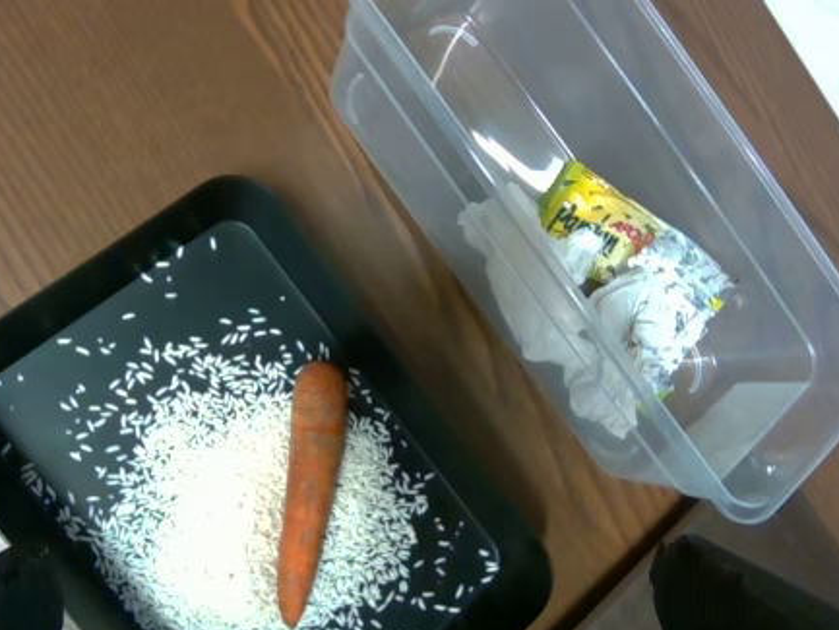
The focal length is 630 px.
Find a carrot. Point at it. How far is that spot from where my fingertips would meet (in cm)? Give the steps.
Where the fingertips would meet: pixel (347, 573), depth ≈ 9.5 cm
Carrot: pixel (320, 394), depth ≈ 31.3 cm
Ahead = object depth − fingertip depth = 31.3 − 9.5 = 21.8 cm
Right of the fingertips ≈ -1.5 cm
Down from the fingertips ≈ -1.2 cm
Total distance = √(ahead² + right² + down²) = √(21.8² + (-1.5)² + (-1.2)²) = 21.9 cm
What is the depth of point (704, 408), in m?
0.39
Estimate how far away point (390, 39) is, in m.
0.27
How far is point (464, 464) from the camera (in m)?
0.35
